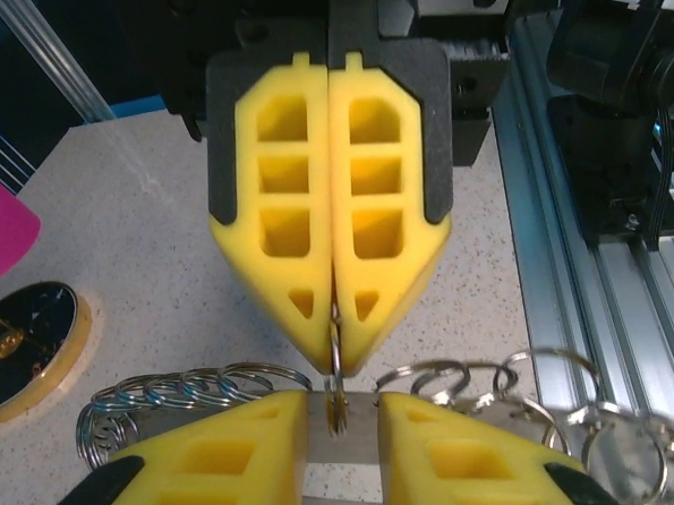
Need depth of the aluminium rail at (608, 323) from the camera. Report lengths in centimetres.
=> roughly 31.7 cm
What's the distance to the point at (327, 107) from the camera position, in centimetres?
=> roughly 9.2 cm
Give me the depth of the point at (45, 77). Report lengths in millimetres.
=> roughly 740 mm
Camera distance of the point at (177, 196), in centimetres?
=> roughly 55.9 cm
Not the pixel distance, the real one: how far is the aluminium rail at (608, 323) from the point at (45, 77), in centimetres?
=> roughly 88.2 cm
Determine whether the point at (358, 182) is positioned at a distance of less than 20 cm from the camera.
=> yes
